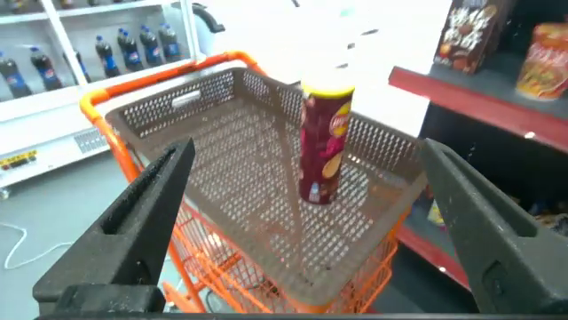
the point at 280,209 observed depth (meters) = 0.49
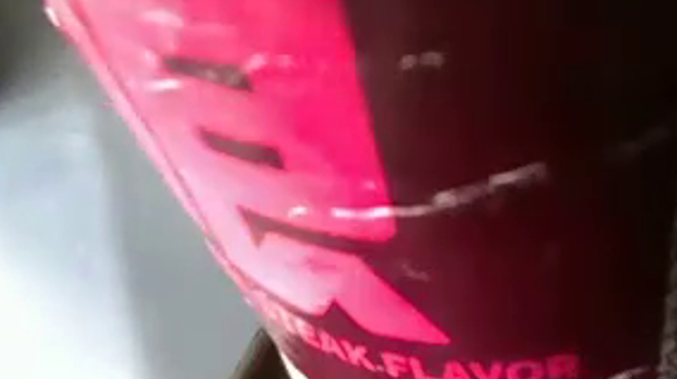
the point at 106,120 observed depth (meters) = 0.33
